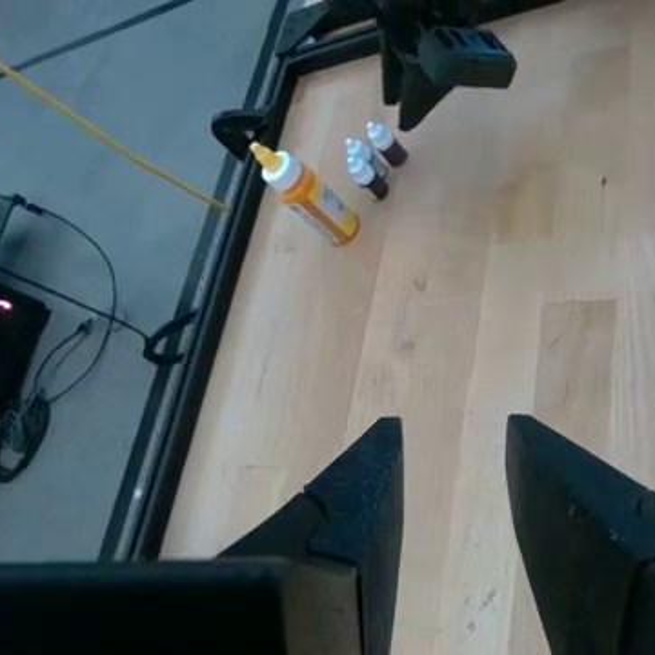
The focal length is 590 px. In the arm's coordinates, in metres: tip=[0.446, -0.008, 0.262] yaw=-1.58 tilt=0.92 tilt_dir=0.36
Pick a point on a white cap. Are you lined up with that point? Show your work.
White cap: at (361, 170)
Spot straight below the gripper: (626, 573)
Offset right in the picture ≈ -0.149 m
Offset up in the picture ≈ 0.312 m
Picture right, in the arm's axes = (cos(yaw), sin(yaw)) = (cos(-1.58), sin(-1.58)) = (-0.009, -1.000)
Picture up, in the arm's axes = (-sin(yaw), cos(yaw)) = (1.000, -0.009)
Move = offset right * picture right + offset up * picture up = -0.149 * (-0.009, -1.000) + 0.312 * (1.000, -0.009) = (0.313, 0.146) m
Target = tip + move = (0.446, -0.008) + (0.313, 0.146) = (0.759, 0.138) m
Distance to move = sqrt(0.313^2 + 0.146^2) = 0.345 m
Lined up (within 0.02 m)? 0.345 >= 0.02, so no
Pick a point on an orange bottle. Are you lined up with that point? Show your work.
Orange bottle: at (308, 197)
Spot straight below the gripper: (626, 573)
Offset right in the picture ≈ -0.182 m
Offset up in the picture ≈ 0.276 m
Picture right, in the arm's axes = (cos(yaw), sin(yaw)) = (cos(-1.58), sin(-1.58)) = (-0.009, -1.000)
Picture up, in the arm's axes = (-sin(yaw), cos(yaw)) = (1.000, -0.009)
Move = offset right * picture right + offset up * picture up = -0.182 * (-0.009, -1.000) + 0.276 * (1.000, -0.009) = (0.278, 0.180) m
Target = tip + move = (0.446, -0.008) + (0.278, 0.180) = (0.724, 0.172) m
Distance to move = sqrt(0.278^2 + 0.180^2) = 0.331 m
Lined up (within 0.02 m)? 0.331 >= 0.02, so no
